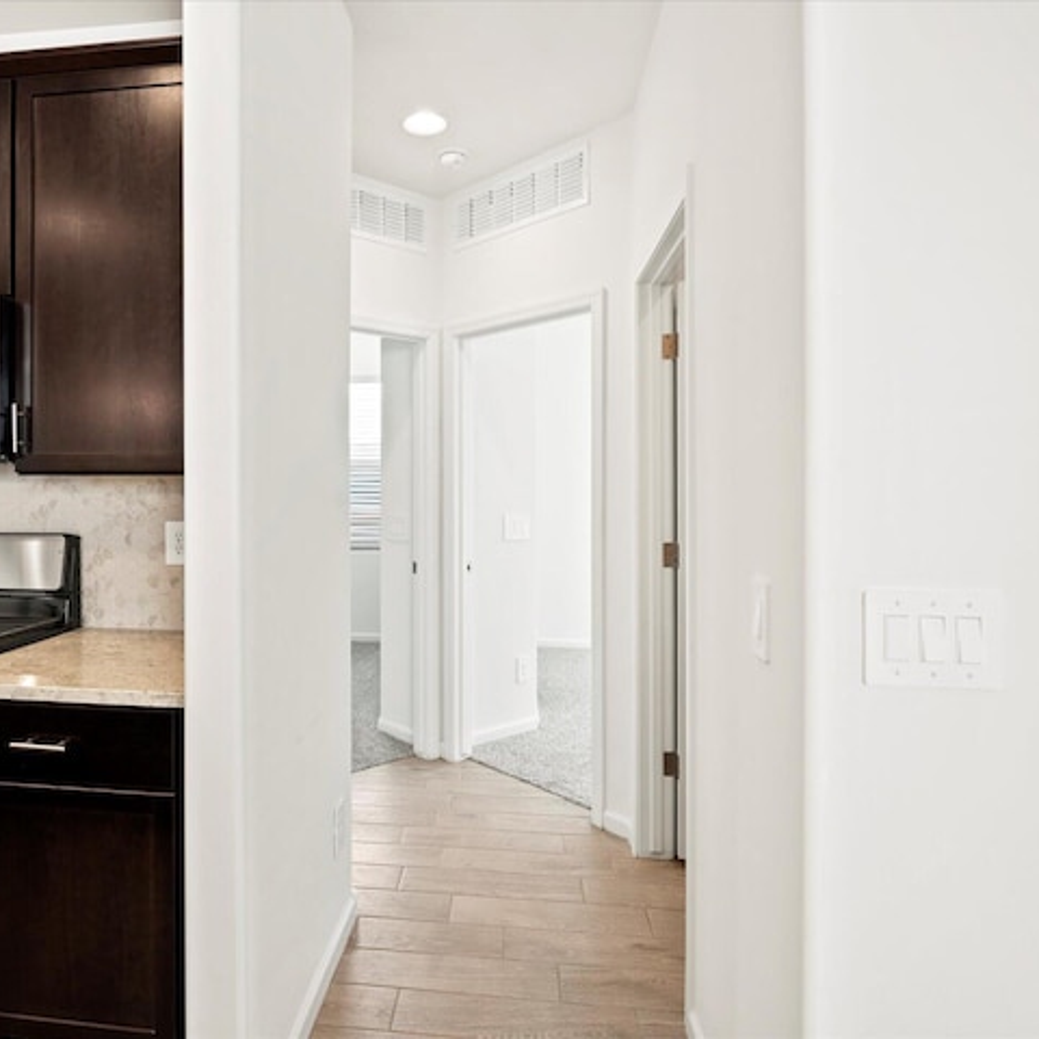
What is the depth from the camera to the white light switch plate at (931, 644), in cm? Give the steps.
Edge pixels: (862, 638), (1001, 638)
Actual span parallel to the image plane ≈ 19.2 cm
Apparent span = 1001 - 862 = 139 px
Focal length ≈ 860 px
Distance = focal length · actual span / apparent span = 860 · 19.2 / 139 = 118.8 cm
